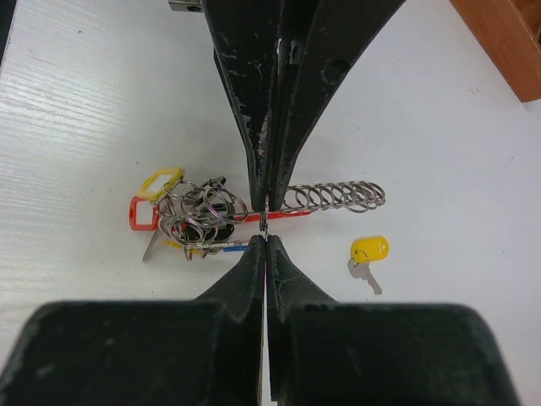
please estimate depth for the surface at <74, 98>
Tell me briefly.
I'd say 20 cm.

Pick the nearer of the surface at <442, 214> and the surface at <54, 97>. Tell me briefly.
The surface at <54, 97> is nearer the lens.

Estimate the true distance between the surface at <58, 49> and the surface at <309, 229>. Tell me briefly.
About 22 cm.

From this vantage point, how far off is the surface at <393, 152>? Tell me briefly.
34 cm.

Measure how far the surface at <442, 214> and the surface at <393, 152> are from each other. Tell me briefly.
I get 10 cm.

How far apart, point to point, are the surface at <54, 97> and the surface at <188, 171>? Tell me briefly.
roughly 9 cm

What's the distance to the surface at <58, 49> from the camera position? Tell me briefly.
Roughly 20 cm from the viewpoint.

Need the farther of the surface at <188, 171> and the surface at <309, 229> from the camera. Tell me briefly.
The more distant is the surface at <309, 229>.

